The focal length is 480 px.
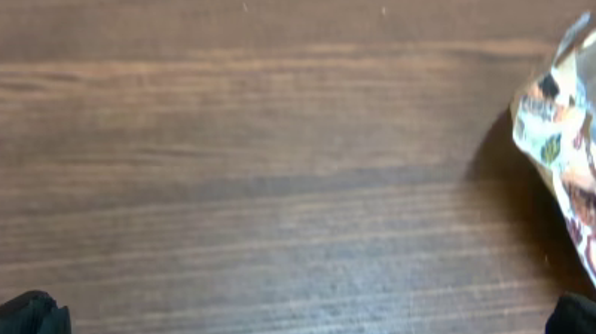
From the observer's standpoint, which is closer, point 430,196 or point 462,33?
point 430,196

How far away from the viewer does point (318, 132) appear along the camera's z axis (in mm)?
209

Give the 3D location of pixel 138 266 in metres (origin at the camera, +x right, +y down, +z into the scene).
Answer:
(-0.056, 0.035, 0.170)

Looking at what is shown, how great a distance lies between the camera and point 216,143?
20.1 cm

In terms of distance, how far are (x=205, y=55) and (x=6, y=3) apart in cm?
10.8

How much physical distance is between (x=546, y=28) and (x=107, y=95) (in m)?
0.228

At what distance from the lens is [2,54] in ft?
0.718

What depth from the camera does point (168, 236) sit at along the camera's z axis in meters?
0.177

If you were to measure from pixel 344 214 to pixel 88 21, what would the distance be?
159 mm

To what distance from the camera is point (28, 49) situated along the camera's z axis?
22.1 cm

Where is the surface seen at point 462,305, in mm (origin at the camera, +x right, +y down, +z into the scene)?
(58, 49, 172)

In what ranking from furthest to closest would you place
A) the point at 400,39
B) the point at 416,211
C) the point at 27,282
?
the point at 400,39
the point at 416,211
the point at 27,282

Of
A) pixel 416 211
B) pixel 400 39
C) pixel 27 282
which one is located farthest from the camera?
pixel 400 39

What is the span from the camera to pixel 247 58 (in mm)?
230

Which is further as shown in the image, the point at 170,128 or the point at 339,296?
the point at 170,128

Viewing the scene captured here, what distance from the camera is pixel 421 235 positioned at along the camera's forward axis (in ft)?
0.610

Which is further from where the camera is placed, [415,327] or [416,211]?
[416,211]

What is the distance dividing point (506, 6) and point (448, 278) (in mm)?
170

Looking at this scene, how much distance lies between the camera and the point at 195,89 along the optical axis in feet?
0.710

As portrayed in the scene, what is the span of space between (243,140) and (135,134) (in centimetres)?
4.5

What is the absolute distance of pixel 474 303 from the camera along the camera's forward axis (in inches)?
6.80

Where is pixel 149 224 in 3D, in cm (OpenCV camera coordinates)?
(-5.5, 2.1, 17.9)

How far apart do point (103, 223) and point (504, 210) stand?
0.511ft
